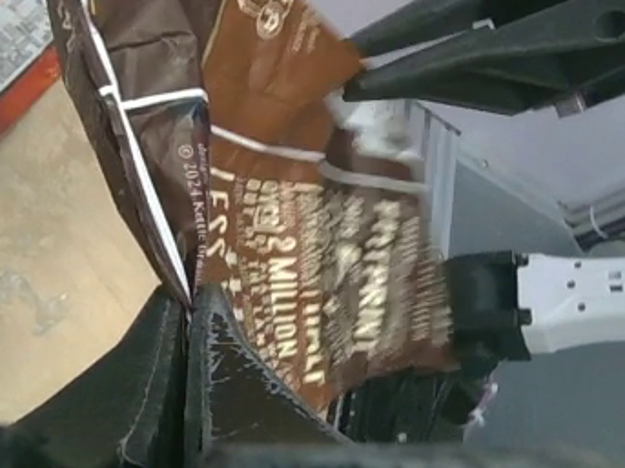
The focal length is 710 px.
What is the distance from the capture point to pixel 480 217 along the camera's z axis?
825 millimetres

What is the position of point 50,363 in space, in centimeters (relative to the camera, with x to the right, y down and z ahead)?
(-18.3, 9.0, 48.4)

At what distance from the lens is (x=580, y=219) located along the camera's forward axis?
2.970 feet

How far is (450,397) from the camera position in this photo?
2.257 feet

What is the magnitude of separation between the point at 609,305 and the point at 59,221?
1.328 ft

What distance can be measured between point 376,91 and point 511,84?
59mm

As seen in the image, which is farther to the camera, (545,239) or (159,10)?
(545,239)

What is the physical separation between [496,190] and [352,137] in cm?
66.2

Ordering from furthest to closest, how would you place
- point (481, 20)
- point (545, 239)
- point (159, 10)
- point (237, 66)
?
point (545, 239) > point (481, 20) > point (237, 66) > point (159, 10)

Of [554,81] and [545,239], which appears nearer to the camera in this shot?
[554,81]

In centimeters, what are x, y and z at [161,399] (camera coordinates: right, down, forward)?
(-1.9, 2.0, 8.7)

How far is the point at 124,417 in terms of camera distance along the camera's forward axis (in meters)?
0.080

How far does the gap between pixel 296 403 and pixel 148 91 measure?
0.241 ft

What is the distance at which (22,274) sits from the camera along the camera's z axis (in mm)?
494

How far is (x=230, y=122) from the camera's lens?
0.190 m

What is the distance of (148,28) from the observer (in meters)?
0.139

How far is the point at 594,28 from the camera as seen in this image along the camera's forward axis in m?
0.211

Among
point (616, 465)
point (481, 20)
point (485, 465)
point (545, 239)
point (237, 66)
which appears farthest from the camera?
point (545, 239)

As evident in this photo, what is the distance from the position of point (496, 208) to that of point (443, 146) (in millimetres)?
96

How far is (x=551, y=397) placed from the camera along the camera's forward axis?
0.781m

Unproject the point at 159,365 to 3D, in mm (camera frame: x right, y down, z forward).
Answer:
(-22, 18, 99)

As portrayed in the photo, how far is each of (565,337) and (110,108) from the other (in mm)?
482

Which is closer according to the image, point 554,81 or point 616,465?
point 554,81
